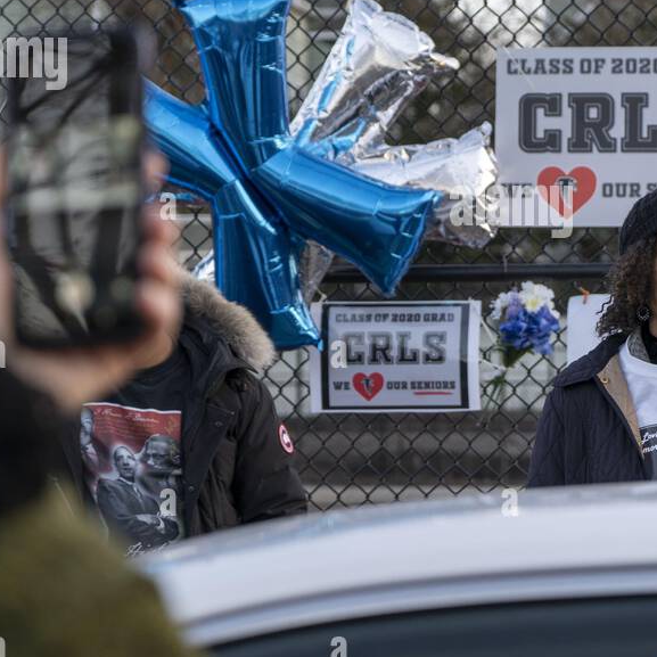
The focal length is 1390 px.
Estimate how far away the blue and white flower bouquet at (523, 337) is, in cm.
429.7
